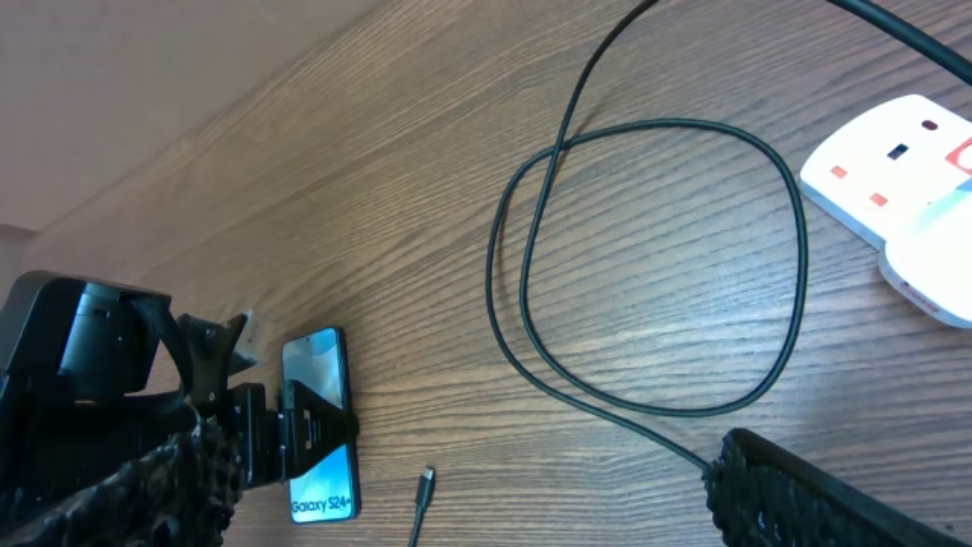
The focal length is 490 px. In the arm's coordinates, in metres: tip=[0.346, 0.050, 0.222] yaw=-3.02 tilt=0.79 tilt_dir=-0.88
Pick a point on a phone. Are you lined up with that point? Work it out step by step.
Phone: at (325, 496)
Where the gripper would land if lowered straight down: (669, 401)
Offset right in the picture ≈ -0.270 m
Offset up in the picture ≈ -0.082 m
Picture right, in the arm's axes = (cos(yaw), sin(yaw)) = (cos(-3.02), sin(-3.02)) = (-0.993, -0.121)
Picture up, in the arm's axes = (-sin(yaw), cos(yaw)) = (0.121, -0.993)
Move = offset right × picture right + offset up × picture up = -0.270 × (-0.993, -0.121) + (-0.082) × (0.121, -0.993) = (0.258, 0.114) m
Goal = tip + move = (0.346, 0.050) + (0.258, 0.114) = (0.604, 0.164) m
Length of the move = √(0.258² + 0.114²) = 0.282 m
Lined up (within 0.02 m)? 0.282 ≥ 0.02, so no
